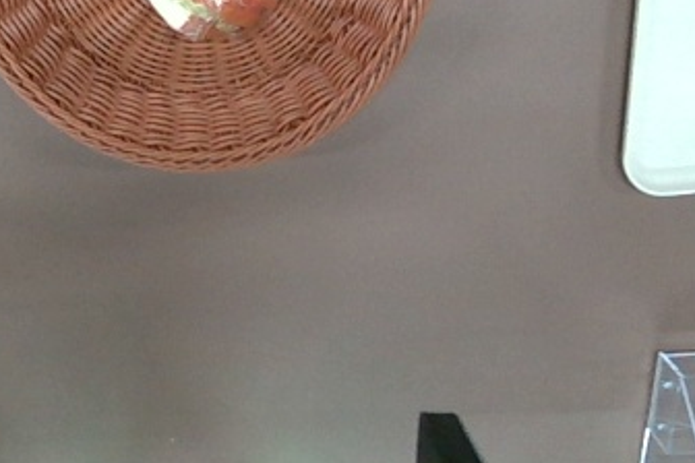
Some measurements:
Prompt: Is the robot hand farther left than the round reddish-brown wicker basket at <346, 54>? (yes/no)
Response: yes

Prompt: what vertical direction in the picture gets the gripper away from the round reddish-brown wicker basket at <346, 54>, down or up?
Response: down

